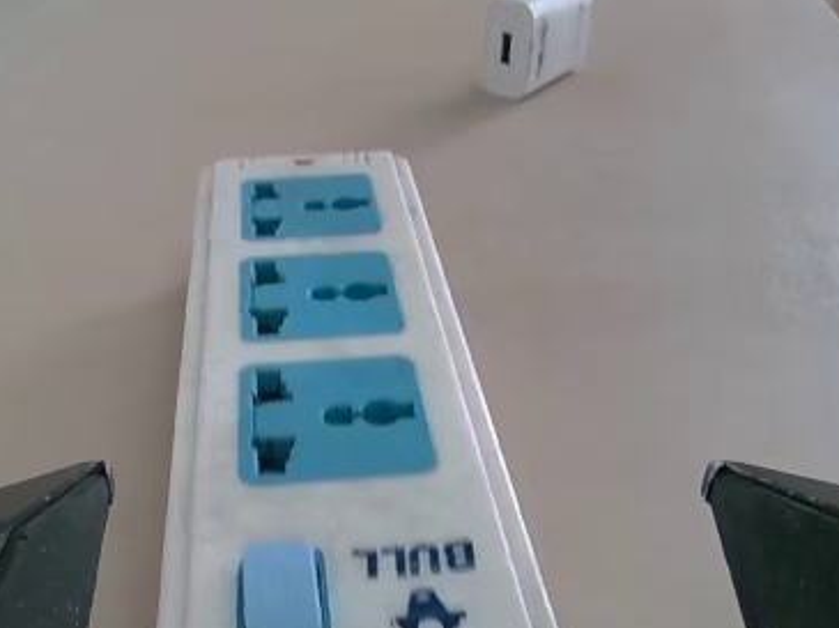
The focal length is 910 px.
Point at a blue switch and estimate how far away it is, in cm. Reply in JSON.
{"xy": [283, 613], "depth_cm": 11.6}
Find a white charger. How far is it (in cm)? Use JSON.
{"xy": [539, 21], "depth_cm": 33.5}
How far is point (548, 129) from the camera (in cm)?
33.0
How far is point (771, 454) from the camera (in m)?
0.19
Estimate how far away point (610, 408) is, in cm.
20.7
